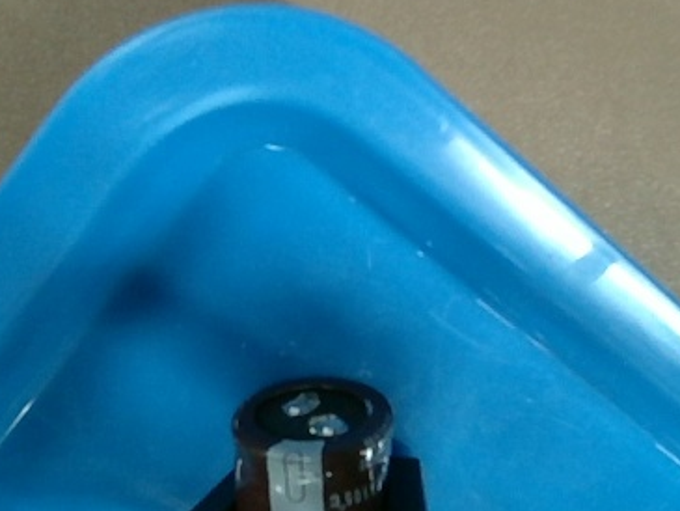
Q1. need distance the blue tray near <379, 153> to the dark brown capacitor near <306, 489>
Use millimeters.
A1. 58 mm

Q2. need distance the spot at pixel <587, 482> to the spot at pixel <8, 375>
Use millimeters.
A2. 125 mm

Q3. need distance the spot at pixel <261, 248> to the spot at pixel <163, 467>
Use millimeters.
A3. 51 mm

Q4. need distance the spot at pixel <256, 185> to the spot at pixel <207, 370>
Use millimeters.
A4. 39 mm

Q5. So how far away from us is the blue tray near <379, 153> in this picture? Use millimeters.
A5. 113 mm

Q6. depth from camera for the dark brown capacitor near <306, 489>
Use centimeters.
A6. 12.4 cm

